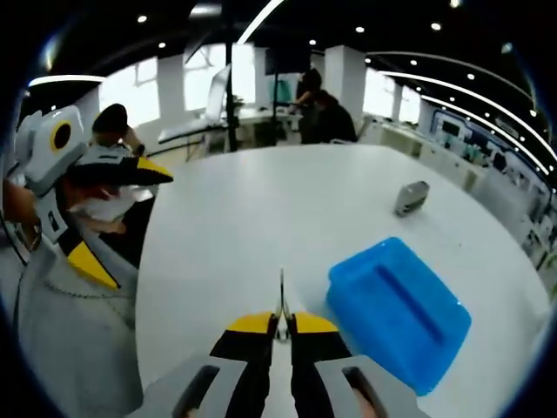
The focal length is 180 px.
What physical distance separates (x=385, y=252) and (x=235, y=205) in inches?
11.22

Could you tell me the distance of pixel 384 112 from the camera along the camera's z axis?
3.965 m

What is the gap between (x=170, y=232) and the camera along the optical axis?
29.2 cm

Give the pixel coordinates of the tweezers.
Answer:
[282,296]

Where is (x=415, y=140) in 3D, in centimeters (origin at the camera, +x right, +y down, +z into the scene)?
(191.7, -115.8, 191.8)

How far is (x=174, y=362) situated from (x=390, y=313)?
261 millimetres

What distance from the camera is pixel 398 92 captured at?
138.50 inches

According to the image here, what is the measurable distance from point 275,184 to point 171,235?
10.50 inches

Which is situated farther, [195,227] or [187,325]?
[195,227]

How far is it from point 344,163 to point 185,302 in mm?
611

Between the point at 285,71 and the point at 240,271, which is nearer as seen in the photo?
the point at 240,271

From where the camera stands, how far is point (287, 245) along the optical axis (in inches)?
11.13

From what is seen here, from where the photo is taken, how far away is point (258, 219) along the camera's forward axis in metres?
0.330

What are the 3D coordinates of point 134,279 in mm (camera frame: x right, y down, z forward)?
(-230, 91, 210)

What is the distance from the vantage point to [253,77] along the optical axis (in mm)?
2923

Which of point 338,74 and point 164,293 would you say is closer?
point 164,293

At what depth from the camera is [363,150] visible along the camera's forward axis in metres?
0.793

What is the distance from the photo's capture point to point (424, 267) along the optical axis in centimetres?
17.6
